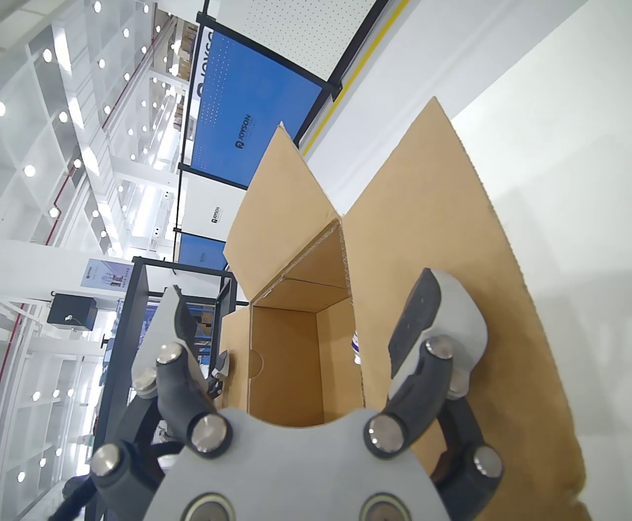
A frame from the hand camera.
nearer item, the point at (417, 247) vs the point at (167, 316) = point at (167, 316)
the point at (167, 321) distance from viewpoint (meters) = 0.092
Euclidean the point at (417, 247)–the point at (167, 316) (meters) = 0.113
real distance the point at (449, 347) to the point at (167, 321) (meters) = 0.098
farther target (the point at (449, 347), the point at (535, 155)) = point at (535, 155)
